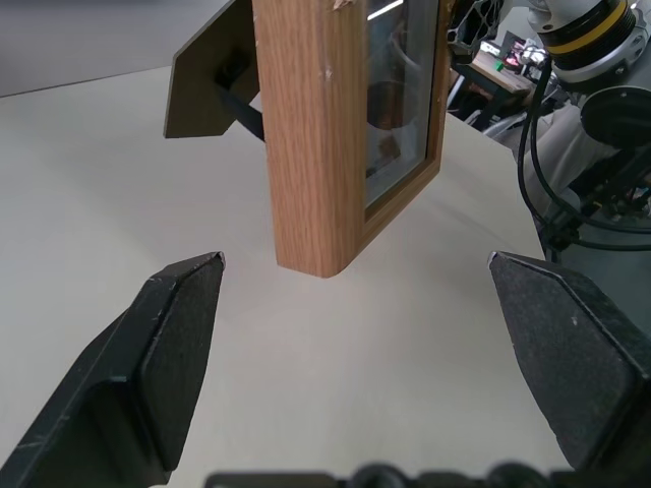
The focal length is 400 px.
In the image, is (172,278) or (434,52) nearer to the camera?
(172,278)

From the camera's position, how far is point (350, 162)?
0.389 ft

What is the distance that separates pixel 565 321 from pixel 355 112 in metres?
0.08

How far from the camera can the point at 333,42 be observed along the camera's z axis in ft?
0.33

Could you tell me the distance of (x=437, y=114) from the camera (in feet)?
0.67

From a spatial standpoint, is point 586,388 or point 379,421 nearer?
point 586,388

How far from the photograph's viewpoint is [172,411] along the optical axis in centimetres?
7.0

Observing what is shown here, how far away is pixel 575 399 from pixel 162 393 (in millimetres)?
71

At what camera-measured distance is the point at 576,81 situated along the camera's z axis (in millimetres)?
288

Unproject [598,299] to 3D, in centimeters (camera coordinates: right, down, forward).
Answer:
(5.0, 1.0, 7.2)

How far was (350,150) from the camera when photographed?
117 millimetres

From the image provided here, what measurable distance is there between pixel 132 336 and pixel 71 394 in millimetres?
11

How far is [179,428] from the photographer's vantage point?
7.2 centimetres

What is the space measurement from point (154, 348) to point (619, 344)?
7.4 centimetres

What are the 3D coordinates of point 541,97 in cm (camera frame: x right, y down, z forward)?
(17.3, -11.9, 31.9)

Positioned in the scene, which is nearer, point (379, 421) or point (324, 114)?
point (324, 114)

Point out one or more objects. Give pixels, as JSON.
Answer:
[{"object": "hinged stand", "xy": [209, 85]}]

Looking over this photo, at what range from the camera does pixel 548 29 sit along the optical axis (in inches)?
10.80
